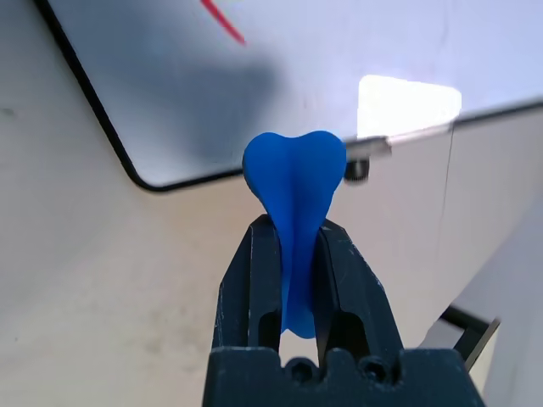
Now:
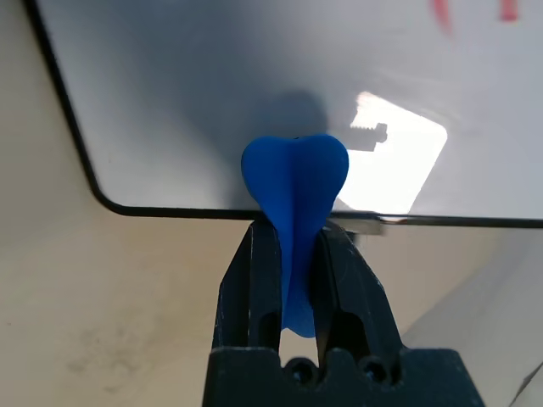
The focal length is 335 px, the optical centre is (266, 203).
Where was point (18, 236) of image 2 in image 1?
[83, 227]
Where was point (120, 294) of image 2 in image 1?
[178, 270]
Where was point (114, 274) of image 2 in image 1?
[168, 251]
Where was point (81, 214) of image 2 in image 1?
[127, 199]
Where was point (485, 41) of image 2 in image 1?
out of view
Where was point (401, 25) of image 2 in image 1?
out of view
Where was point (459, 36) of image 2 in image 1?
out of view
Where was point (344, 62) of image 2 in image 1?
out of view
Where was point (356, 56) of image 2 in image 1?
out of view
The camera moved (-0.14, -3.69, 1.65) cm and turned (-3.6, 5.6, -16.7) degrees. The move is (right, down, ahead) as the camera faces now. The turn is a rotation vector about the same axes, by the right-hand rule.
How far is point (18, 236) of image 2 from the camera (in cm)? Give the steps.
Same point in image 1: (83, 227)
Lens distortion: small
Without the rotation = (83, 227) rotated by (3.6, -5.6, 16.7) degrees = (42, 145)
Disparity in y = 145 - 236 = -91 px
Pixels from centre = 145 - 203 = -58 px
Depth = (focal length * move down - pixels from centre * move ahead) / disparity = (335 * (-3.69) - (-58) * 1.65) / (-91) = (-1236.15 - (-95.7)) / (-91) = -1140.45 / (-91) = 12.5 cm
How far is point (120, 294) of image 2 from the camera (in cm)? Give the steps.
Same point in image 1: (178, 270)
Lens distortion: small
Without the rotation = (178, 270) rotated by (3.6, -5.6, 16.7) degrees = (130, 217)
Disparity in y = 217 - 294 = -77 px
Pixels from centre = 217 - 203 = 14 px
Depth = (focal length * move down - pixels from centre * move ahead) / disparity = (335 * (-3.69) - 14 * 1.65) / (-77) = (-1236.15 - 23.1) / (-77) = -1259.25 / (-77) = 16.4 cm
